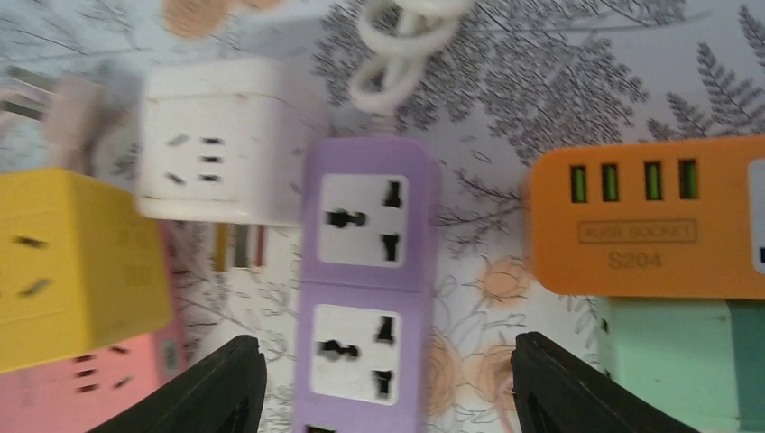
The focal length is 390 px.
- object width the plug seen at (x=235, y=119): 0.060 m
